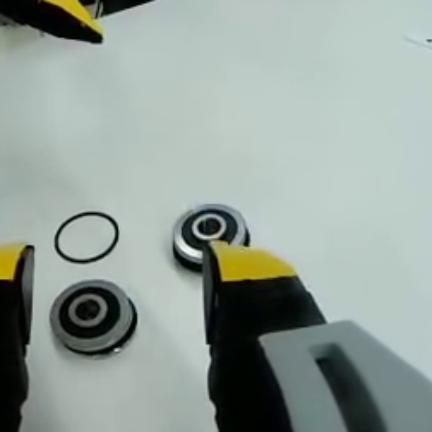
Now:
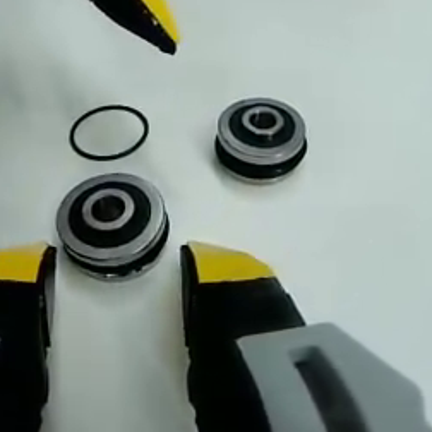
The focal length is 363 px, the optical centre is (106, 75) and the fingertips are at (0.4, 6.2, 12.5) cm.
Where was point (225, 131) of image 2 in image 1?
[179, 238]
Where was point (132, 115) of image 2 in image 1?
[106, 221]
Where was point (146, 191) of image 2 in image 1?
[117, 294]
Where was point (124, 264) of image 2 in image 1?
[104, 348]
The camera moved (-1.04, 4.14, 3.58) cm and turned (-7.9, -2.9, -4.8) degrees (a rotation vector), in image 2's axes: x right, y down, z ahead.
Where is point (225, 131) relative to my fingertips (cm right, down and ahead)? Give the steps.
In image 1: (179, 238)
Lens distortion: too large to triangulate
Estimated depth ≈ 15.3 cm
Right of the camera ≈ 5.2 cm
Down from the camera ≈ 2.4 cm
From the fingertips = (right, down, depth) - fingertips = (5.2, 2.4, 15.3) - (0.4, 6.2, 12.5) = (4.8, -3.8, 2.8) cm
Between the fingers? no
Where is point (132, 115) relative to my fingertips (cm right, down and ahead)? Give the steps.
In image 1: (106, 221)
Lens distortion: too large to triangulate
Estimated depth ≈ 20.4 cm
Right of the camera = (x - centre x) · depth / focal length = (132 - 106) · 20.4 / 363 = 1.5 cm
Down from the camera = (y - centre y) · depth / focal length = (115 - 75) · 20.4 / 363 = 2.2 cm
From the fingertips = (right, down, depth) - fingertips = (1.5, 2.2, 20.4) - (0.4, 6.2, 12.5) = (1.1, -4.0, 7.9) cm
Between the fingers? no
